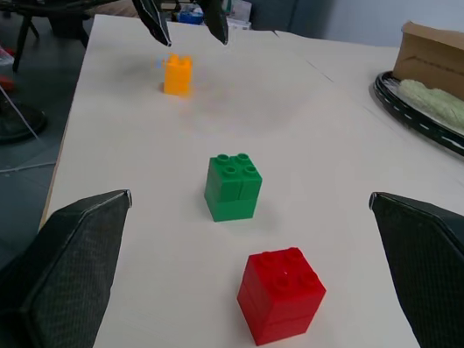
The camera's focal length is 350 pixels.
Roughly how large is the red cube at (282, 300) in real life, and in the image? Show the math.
Physical size: about 4.6 cm
Edge pixels: (269, 251), (293, 336)
Size in pixels = sqrt((293 - 269)^2 + (336 - 251)^2) = 88 px
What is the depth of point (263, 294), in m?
0.160
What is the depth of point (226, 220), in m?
0.249
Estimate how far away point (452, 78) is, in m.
0.486
